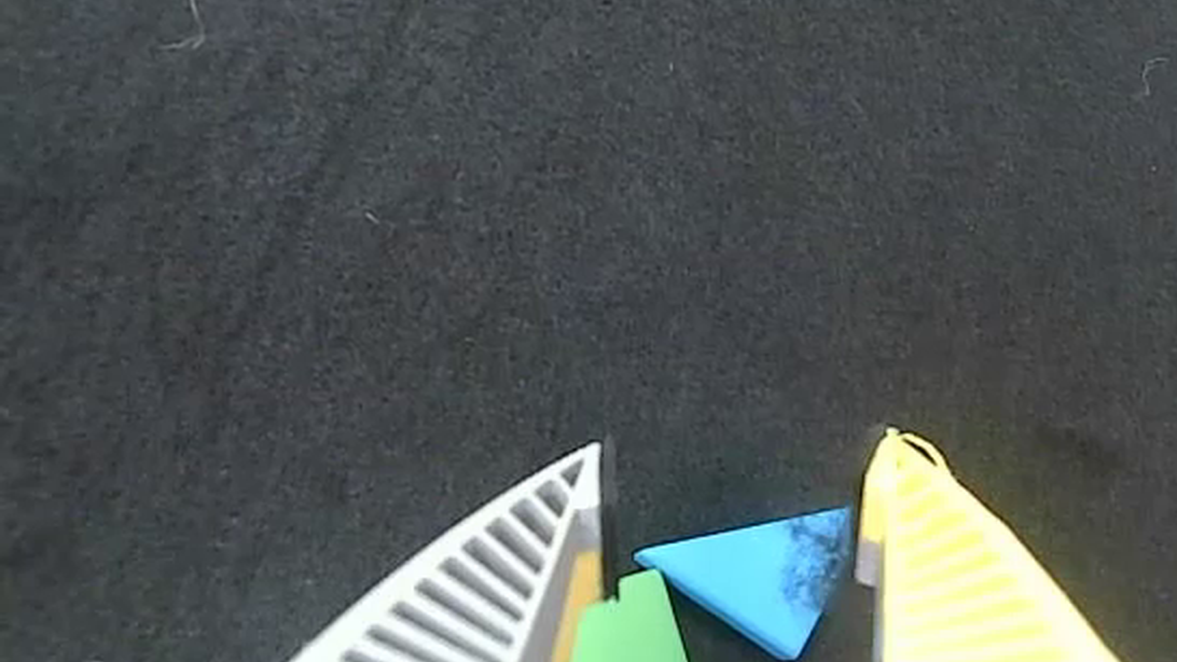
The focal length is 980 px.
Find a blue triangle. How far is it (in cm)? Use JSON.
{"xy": [755, 578], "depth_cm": 18.1}
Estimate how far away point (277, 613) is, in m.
0.167
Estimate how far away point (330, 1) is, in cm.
20.9
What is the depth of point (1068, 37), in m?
0.250
